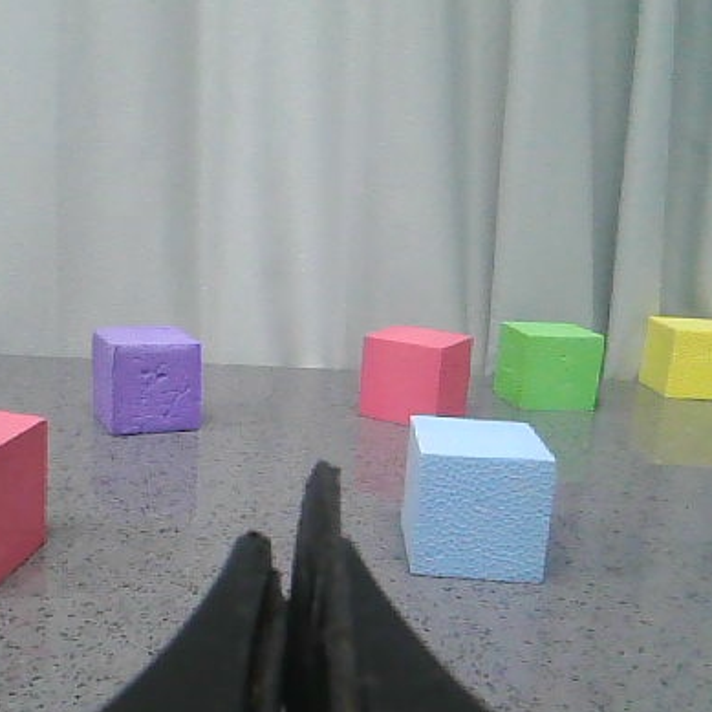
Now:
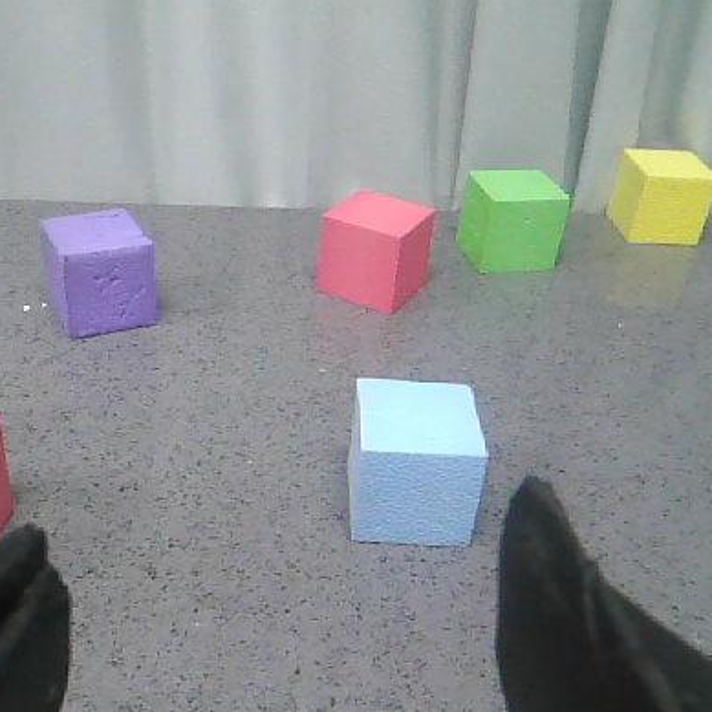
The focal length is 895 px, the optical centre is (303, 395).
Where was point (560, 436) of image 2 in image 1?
[626, 513]
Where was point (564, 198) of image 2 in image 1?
[597, 339]
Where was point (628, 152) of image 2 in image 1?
[653, 319]
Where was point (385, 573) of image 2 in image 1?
[451, 599]
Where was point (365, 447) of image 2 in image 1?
[424, 453]
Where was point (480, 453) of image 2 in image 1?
[549, 460]
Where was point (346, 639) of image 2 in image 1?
hidden
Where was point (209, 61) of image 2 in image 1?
[256, 229]
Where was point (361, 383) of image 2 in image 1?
[415, 418]
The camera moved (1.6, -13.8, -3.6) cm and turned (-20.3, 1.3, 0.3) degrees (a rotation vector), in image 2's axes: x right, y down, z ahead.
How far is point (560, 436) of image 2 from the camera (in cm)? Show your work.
In image 1: (626, 513)
Lens distortion: small
Corrected for the turn = (626, 513) rotated by (20.3, -1.3, -0.3) degrees = (608, 190)
Parallax in y = 190 - 436 = -246 px
Pixels from centre = 190 - 395 = -205 px
Depth = (focal length · move down - pixels from centre · move ahead) / parallax = (895 · (-13.8) - (-205) · (-3.6)) / (-246) = (-12351 - 738) / (-246) = -13089 / (-246) = 53.2 cm
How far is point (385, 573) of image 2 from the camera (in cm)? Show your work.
In image 1: (451, 599)
Lens distortion: small
Corrected for the turn = (451, 599) rotated by (20.3, -1.3, -0.3) degrees = (428, 277)
Parallax in y = 277 - 573 = -296 px
Pixels from centre = 277 - 395 = -118 px
Depth = (focal length · move down - pixels from centre · move ahead) / parallax = (895 · (-13.8) - (-118) · (-3.6)) / (-296) = (-12351 - 424.8) / (-296) = -12775.8 / (-296) = 43.2 cm
